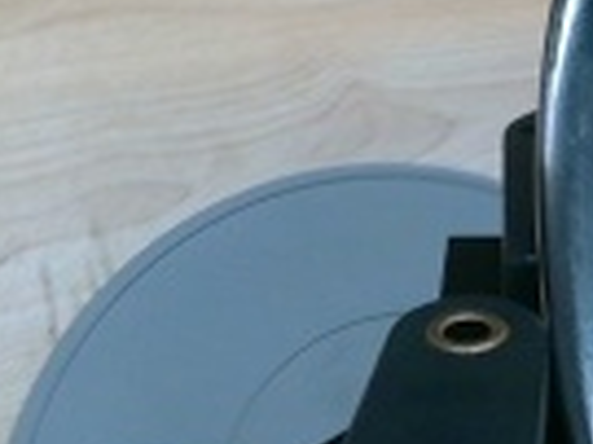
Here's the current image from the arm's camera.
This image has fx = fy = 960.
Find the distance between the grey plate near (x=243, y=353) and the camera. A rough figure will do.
about 21 cm

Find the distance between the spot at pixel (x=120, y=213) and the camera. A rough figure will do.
about 22 cm

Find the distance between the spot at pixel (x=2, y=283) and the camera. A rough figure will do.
about 22 cm

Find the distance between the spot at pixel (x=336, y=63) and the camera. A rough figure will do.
about 25 cm

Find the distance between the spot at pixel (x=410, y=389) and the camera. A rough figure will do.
about 7 cm

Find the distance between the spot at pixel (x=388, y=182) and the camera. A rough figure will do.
about 23 cm

